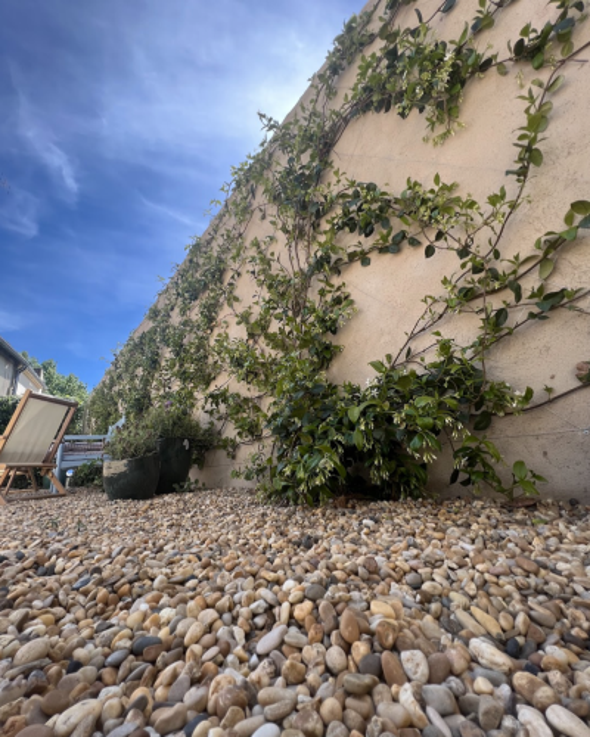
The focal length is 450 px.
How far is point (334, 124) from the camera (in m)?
3.303
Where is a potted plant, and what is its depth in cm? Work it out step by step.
Pixel: (177, 442)
Opposite edges: (173, 403), (176, 490)
Span in the image = √((176 - 173)² + (490 - 403)²) = 87 px
Real span ≈ 75.0 cm
Depth = focal length · real span / span in the image = 450 · 75.0 / 87 = 387.9 cm
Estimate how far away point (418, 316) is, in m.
2.653
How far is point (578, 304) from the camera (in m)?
2.147
